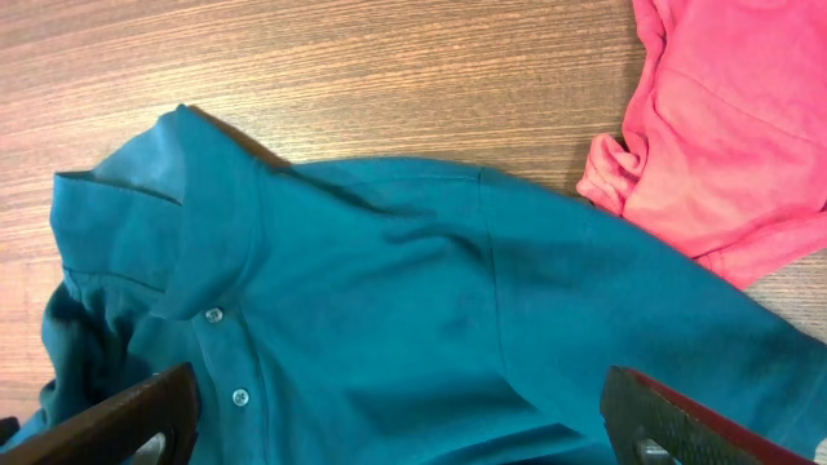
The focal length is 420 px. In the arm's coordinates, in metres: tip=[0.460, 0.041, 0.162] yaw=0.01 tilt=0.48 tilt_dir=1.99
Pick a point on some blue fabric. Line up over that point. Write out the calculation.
Blue fabric: pixel (437, 296)
Spot straight below the gripper: (465, 293)
Offset right in the picture ≈ -0.017 m
Offset up in the picture ≈ -0.002 m
Picture right, in the arm's axes = (cos(yaw), sin(yaw)) = (cos(0.01), sin(0.01)) = (1.000, 0.010)
Picture up, in the arm's axes = (-sin(yaw), cos(yaw)) = (-0.010, 1.000)
Move = offset right × picture right + offset up × picture up = -0.017 × (1.000, 0.010) + (-0.002) × (-0.010, 1.000) = (-0.017, -0.002) m
New position = tip + move = (0.460, 0.041) + (-0.017, -0.002) = (0.443, 0.039) m
Length of the move = √((-0.017)² + (-0.002)²) = 0.017 m
Lined up before moving (within 0.02 m)? 0.017 < 0.02, so yes
